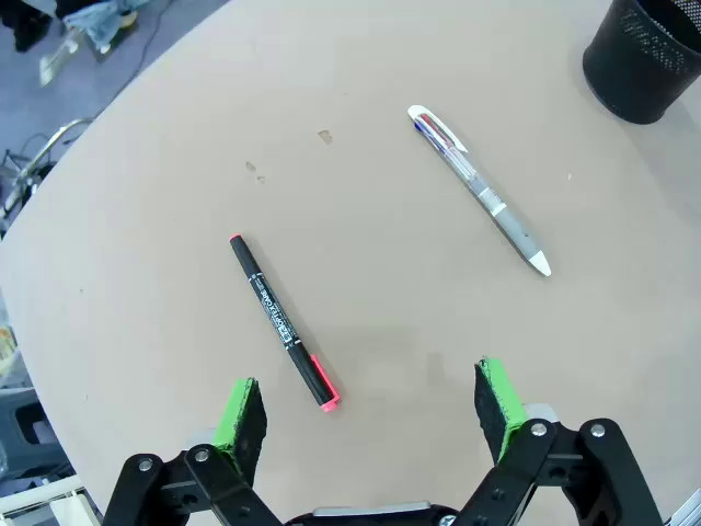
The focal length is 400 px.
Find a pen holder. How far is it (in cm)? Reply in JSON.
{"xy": [641, 60], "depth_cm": 17.0}
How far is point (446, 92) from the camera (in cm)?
25.6
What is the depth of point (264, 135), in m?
0.28
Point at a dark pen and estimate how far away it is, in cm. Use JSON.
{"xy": [326, 397], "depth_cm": 23.8}
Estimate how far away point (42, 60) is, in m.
1.60
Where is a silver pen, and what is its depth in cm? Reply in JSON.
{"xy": [427, 123], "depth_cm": 24.9}
